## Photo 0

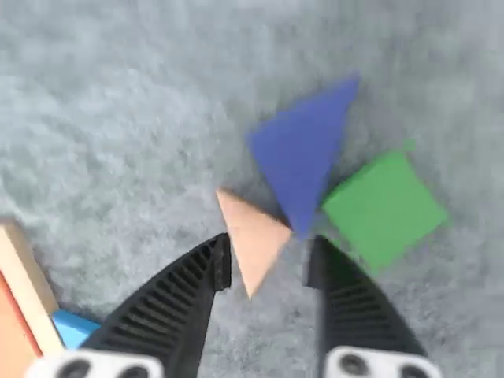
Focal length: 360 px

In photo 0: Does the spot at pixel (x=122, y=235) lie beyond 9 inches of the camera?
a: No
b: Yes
a
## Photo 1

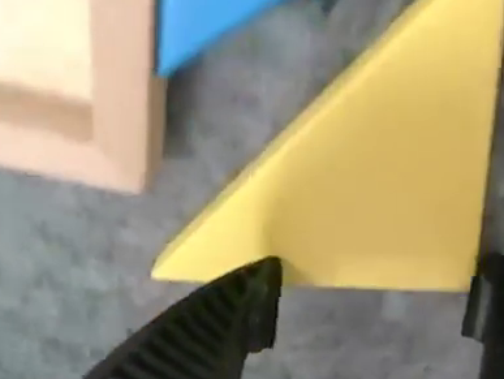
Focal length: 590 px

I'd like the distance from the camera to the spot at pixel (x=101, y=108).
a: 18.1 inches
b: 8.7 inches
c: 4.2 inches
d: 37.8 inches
c
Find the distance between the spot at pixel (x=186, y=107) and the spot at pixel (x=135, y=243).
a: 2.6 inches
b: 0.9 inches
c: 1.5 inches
c
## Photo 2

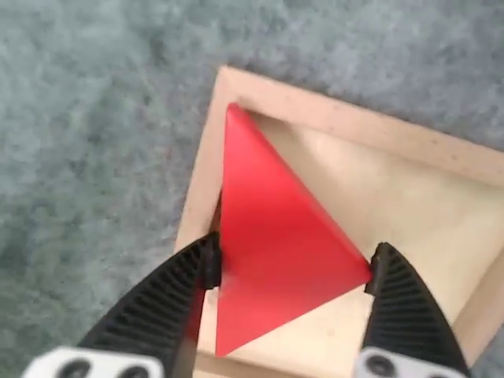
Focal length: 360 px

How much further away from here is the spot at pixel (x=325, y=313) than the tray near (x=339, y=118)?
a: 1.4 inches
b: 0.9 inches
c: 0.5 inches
a
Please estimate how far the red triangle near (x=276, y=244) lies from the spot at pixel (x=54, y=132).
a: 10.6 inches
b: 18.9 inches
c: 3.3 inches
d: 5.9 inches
c
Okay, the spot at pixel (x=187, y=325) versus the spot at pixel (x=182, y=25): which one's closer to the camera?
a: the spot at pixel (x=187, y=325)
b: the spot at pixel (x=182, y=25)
a
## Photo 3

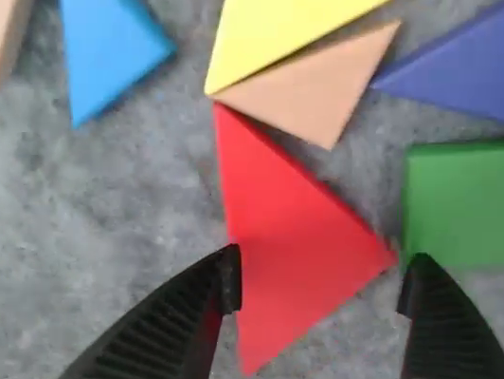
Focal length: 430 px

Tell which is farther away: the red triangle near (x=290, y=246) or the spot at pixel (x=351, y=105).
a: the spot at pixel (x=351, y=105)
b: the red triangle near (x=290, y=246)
b
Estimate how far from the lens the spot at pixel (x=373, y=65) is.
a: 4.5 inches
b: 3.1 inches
a
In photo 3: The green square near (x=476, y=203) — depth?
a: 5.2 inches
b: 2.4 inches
a
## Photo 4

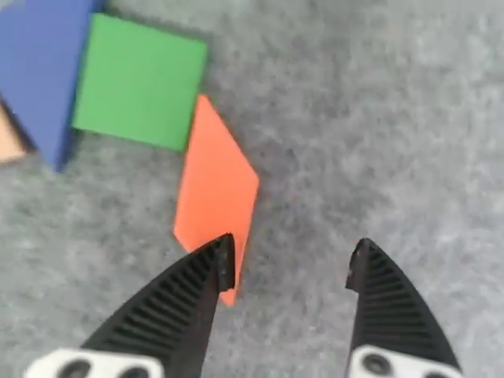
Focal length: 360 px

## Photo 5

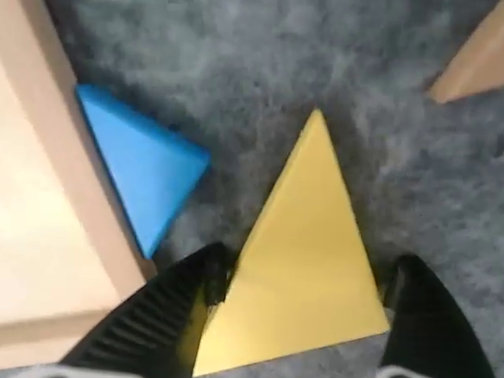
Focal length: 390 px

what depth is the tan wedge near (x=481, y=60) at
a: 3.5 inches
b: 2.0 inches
a
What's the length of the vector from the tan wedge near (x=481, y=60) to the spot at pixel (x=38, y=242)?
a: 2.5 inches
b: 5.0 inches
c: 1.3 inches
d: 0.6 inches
b
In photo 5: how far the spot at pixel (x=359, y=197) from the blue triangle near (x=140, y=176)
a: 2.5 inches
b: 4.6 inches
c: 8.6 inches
a
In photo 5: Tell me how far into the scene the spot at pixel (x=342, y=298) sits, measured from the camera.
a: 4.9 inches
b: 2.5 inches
a
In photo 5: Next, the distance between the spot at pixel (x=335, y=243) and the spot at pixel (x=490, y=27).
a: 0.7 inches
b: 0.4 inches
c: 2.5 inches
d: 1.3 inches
c
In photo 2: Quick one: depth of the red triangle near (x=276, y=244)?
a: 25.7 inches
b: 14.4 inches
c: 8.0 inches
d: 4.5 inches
d
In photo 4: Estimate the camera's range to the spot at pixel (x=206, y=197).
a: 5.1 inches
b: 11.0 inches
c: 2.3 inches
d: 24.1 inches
a
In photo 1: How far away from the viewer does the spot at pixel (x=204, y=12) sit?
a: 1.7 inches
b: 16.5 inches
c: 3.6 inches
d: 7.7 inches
c
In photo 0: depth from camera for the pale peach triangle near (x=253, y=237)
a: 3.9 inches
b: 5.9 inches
b
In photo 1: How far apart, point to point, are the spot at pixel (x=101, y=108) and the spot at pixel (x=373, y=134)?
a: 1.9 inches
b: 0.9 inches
a
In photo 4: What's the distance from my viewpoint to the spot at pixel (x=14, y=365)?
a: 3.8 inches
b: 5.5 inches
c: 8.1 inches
b
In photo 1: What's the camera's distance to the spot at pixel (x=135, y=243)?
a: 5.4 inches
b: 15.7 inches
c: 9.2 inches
a
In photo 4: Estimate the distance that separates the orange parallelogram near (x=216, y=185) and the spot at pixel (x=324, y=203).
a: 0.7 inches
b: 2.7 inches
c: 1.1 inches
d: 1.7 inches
d
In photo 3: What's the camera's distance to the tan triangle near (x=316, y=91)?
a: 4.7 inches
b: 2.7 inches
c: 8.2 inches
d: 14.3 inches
a
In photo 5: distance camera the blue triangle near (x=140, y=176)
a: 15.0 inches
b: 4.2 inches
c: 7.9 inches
b
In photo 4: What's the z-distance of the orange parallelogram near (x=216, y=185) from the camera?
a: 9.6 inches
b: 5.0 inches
b
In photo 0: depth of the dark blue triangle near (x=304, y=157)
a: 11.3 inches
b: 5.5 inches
b
